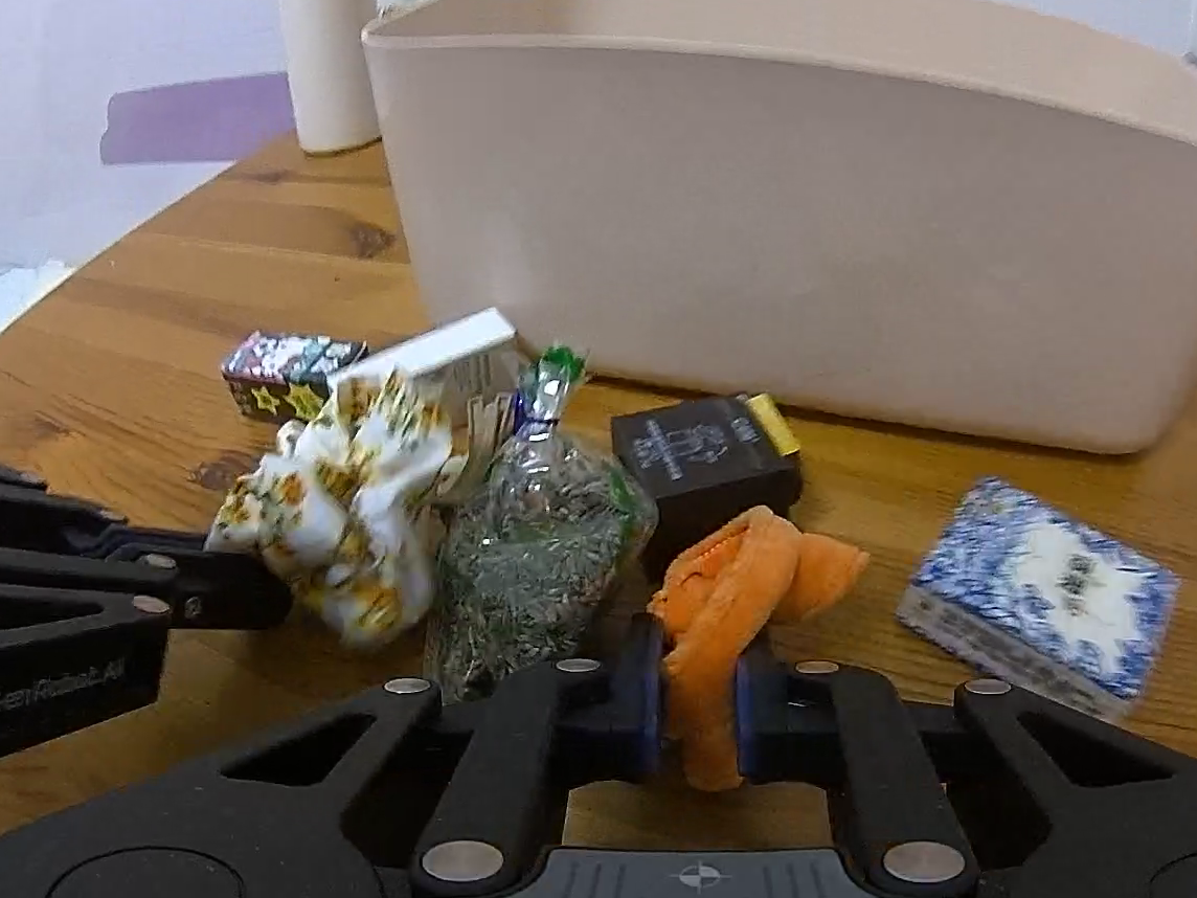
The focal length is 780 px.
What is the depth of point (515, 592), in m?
0.169
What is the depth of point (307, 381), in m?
0.231
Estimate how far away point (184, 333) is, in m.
0.297
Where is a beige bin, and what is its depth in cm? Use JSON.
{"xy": [857, 198], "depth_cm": 19.3}
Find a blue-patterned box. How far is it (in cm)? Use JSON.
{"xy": [1019, 589], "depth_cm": 18.1}
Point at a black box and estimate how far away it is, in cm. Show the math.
Position in the image: (705, 462)
Edges: (651, 495), (798, 457)
Apparent size = √((798 − 651)² + (495 − 457)²) = 152 px
Real size ≈ 3.9 cm
Distance = focal length × real size / apparent size = 780 × 3.9 / 152 = 20.0 cm
